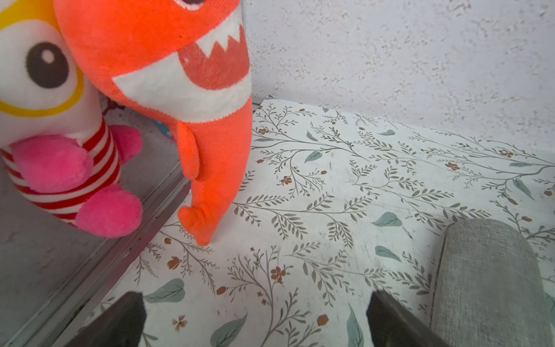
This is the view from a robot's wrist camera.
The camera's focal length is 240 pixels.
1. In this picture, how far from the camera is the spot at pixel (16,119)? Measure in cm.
Approximately 10.8 cm.
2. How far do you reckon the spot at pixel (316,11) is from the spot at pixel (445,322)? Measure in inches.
Around 15.4 in.
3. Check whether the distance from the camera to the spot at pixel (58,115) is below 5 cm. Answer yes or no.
No.
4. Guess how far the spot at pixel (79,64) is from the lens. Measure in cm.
It's about 10.9 cm away.
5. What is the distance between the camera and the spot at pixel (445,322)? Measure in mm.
The spot at pixel (445,322) sits about 170 mm away.
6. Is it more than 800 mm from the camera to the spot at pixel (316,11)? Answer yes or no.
No.
